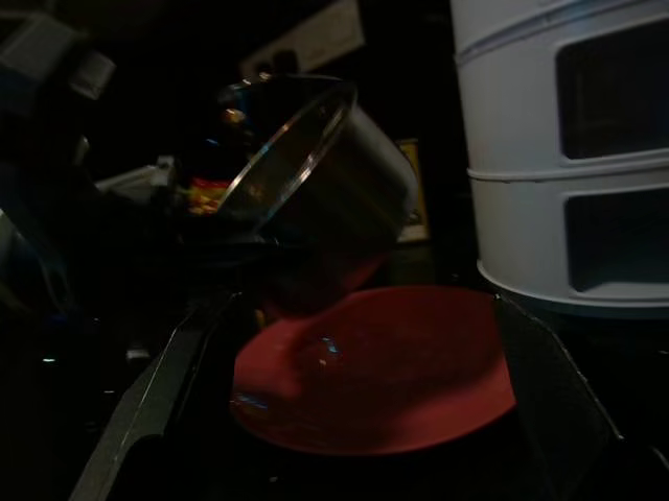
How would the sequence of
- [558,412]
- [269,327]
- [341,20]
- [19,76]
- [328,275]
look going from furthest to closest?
[341,20], [269,327], [328,275], [19,76], [558,412]

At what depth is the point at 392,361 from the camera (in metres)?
0.30

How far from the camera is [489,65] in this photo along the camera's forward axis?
0.30m

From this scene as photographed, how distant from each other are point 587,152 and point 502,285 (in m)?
0.12

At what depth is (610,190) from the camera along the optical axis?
28.3 cm

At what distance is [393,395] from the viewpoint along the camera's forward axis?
10.15 inches

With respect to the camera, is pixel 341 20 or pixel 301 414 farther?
pixel 341 20

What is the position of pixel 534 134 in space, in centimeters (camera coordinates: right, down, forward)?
(13.9, -7.6, 29.3)

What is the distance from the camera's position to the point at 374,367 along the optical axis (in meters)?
0.29

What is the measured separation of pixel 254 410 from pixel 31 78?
20.8 centimetres

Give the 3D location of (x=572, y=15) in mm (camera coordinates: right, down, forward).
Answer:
(149, -142, 264)

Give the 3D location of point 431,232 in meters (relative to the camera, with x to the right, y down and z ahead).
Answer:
(0.138, -0.016, 0.604)

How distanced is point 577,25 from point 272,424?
12.16 inches

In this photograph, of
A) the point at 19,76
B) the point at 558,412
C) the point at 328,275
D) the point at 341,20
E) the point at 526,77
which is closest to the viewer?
the point at 558,412

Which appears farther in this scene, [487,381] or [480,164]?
[480,164]

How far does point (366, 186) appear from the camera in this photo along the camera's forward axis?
0.21m

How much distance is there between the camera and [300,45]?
76.0cm

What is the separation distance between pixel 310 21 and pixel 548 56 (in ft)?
1.82

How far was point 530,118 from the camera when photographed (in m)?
0.29

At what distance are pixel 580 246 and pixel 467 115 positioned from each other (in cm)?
13.5

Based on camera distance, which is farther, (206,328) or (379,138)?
(379,138)

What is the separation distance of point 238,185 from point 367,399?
0.19m

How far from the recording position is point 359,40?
2.216ft
